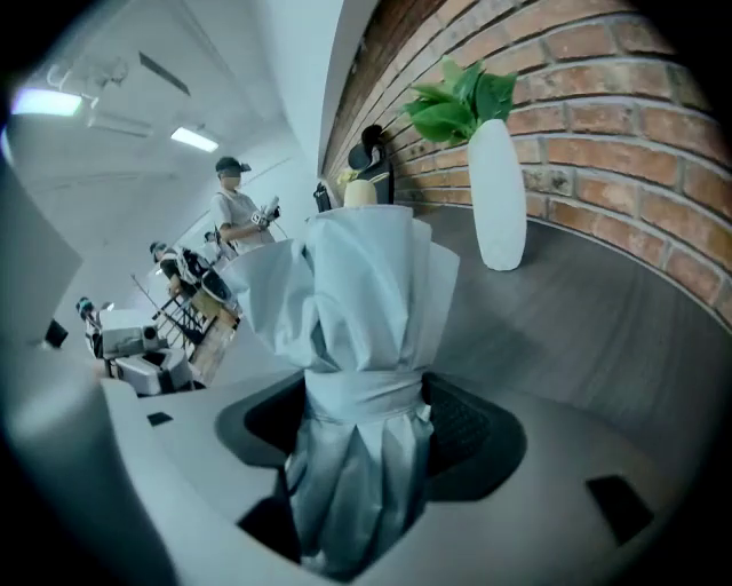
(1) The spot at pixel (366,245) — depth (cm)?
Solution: 6.6
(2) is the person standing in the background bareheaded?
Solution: no
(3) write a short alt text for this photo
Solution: fisheye view of a tabletop by a brick wall, with people in the background
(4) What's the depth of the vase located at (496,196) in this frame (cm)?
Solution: 18.1
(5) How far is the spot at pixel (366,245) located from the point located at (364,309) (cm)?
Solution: 2.5
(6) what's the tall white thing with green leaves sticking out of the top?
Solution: a vase
